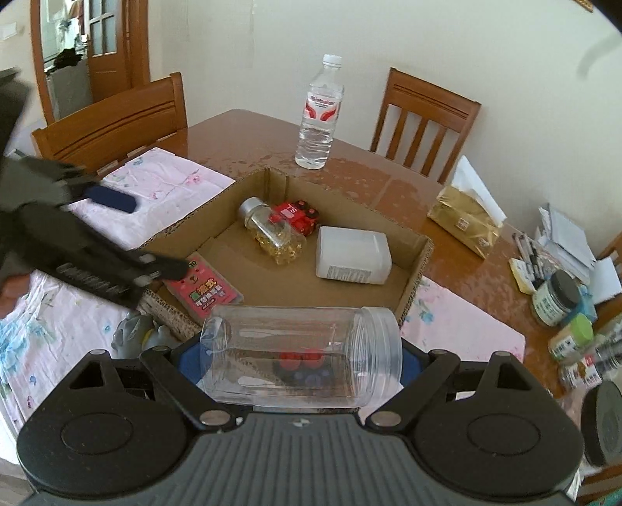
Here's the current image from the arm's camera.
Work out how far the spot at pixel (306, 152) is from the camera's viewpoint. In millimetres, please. 499 mm
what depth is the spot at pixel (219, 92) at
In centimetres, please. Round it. 140 cm
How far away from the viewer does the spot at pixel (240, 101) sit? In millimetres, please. 1384 mm
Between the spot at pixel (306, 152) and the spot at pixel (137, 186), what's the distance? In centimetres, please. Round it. 31 cm
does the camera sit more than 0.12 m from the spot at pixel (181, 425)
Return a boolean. false
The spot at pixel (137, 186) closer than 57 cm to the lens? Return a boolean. true
